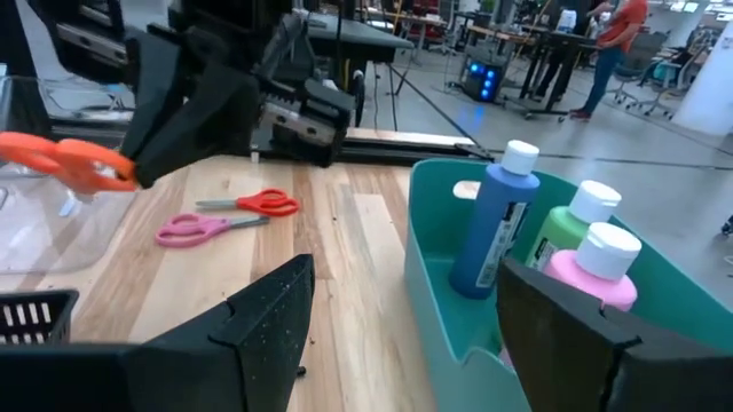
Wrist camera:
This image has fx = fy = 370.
What distance separates the spot at pixel (221, 262) from the camera, in mm? Roughly is fine.
Around 383 mm.

Is the spot at pixel (304, 362) less than 600 mm out from the lens?
Yes.

Judge whether the spot at pixel (545, 332) lies more than 60 mm away from the camera.
Yes.

Would you say the spot at pixel (526, 153) lies more than 500 mm from where the camera is?
No.

The spot at pixel (300, 377) is it farther from camera than the spot at pixel (585, 332)?
Yes.

